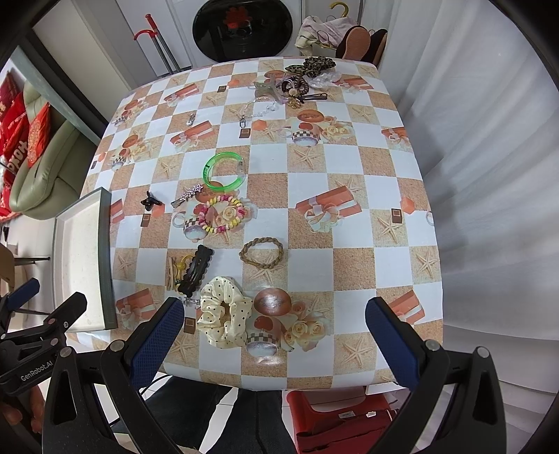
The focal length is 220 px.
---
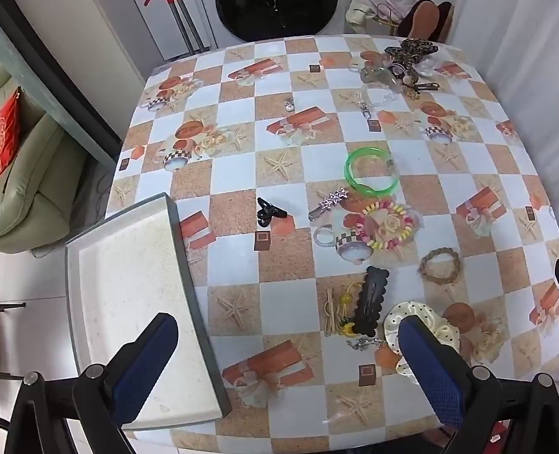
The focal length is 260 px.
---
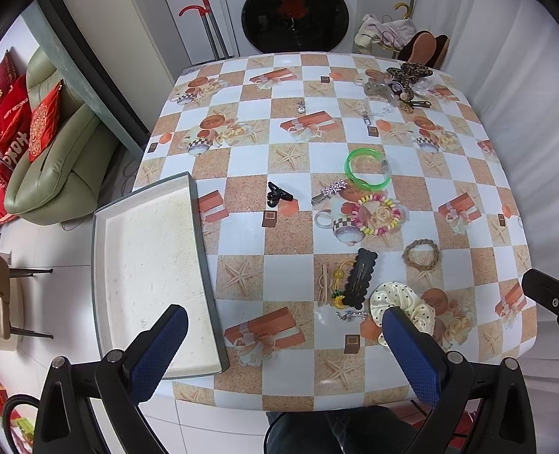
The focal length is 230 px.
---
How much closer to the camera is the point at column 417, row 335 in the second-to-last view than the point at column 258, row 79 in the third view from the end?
33.0 centimeters.
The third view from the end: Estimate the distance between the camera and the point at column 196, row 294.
Around 31.0 centimeters.
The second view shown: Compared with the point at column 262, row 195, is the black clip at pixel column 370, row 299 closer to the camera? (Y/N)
Y.
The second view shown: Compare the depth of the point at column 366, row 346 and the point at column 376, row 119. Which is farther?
The point at column 376, row 119.
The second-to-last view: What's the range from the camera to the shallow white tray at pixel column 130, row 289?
Around 31.9 centimeters.
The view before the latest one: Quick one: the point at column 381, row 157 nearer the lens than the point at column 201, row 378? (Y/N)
N.
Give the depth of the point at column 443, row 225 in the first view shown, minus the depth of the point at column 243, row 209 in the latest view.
11.5 centimeters.
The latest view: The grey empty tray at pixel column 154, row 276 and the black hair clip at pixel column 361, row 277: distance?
Around 29.9 centimeters.
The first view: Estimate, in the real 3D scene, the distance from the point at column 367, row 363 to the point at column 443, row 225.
Around 44.0 centimeters.
